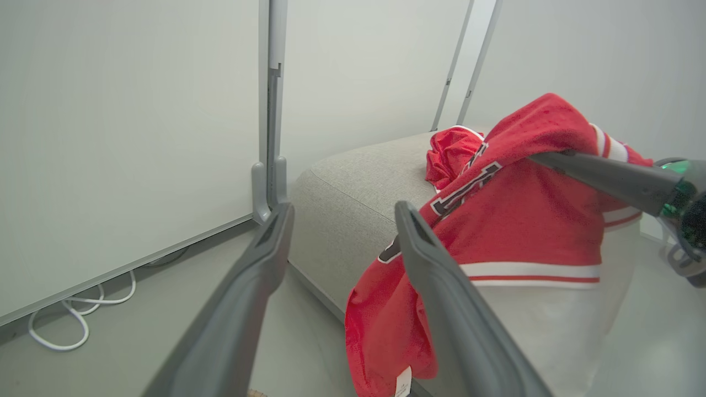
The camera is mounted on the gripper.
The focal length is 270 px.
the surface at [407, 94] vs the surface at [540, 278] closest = The surface at [540, 278].
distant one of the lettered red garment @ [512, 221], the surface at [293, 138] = The surface at [293, 138].
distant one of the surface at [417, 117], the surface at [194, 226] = The surface at [417, 117].
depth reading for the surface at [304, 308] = 63.7 cm.
